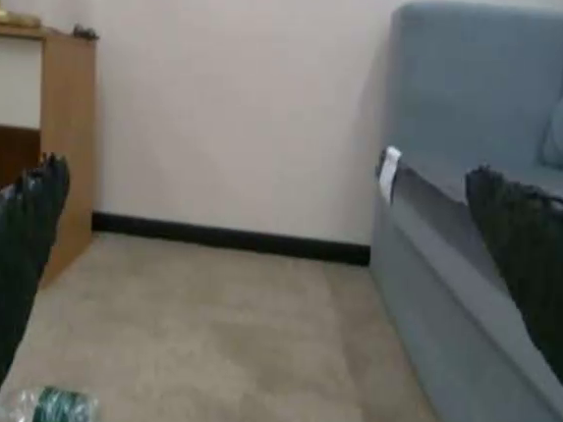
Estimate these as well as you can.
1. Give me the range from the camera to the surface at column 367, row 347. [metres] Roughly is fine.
About 1.06 m.
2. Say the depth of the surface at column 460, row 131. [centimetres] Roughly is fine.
About 126 cm.
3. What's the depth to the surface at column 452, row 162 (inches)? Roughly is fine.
About 43 in.
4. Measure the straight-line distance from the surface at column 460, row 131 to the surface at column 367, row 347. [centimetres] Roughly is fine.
About 50 cm.
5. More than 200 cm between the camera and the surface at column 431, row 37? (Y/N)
N.
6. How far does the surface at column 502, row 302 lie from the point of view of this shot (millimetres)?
About 602 mm.
